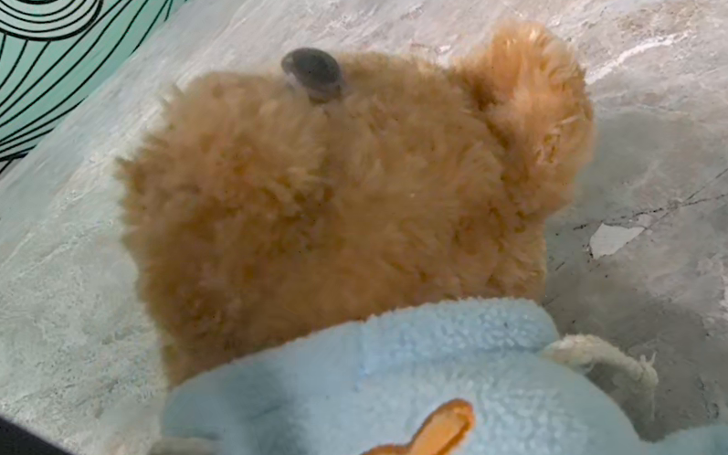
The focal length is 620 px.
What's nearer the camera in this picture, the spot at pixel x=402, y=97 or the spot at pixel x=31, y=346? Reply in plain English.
For the spot at pixel x=402, y=97 versus the spot at pixel x=31, y=346, closer to the camera is the spot at pixel x=402, y=97.
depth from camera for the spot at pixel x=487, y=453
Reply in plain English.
Measured from the camera, the spot at pixel x=487, y=453 is 0.089 metres away.
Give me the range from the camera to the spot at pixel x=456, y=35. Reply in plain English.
The spot at pixel x=456, y=35 appears at a camera distance of 0.375 metres.
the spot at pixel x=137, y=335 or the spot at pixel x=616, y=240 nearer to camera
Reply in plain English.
From the camera's viewpoint, the closer of the spot at pixel x=137, y=335 and the spot at pixel x=616, y=240 is the spot at pixel x=616, y=240.
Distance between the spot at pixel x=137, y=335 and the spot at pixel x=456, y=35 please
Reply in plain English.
Going straight from the spot at pixel x=137, y=335 to the spot at pixel x=456, y=35 covers 0.229 metres.
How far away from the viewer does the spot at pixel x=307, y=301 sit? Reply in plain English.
From where the picture was taken, the spot at pixel x=307, y=301 is about 0.144 metres away.
